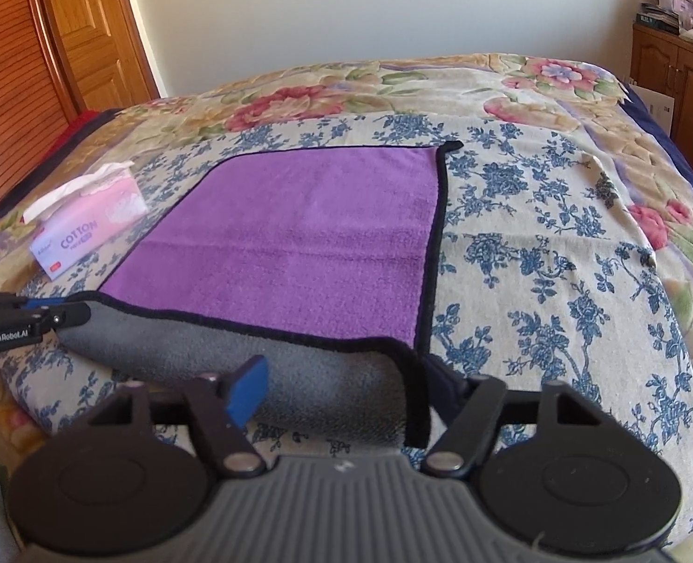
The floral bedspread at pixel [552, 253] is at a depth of 22.0 centimeters.
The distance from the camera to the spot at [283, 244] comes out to 26.6 centimeters.
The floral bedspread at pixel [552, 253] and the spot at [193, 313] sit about 25.8 centimeters from each other.
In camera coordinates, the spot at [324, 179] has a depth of 33.4 centimeters.
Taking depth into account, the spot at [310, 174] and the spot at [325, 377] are 24.4 centimeters apart.
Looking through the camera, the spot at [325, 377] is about 16.3 centimeters away.
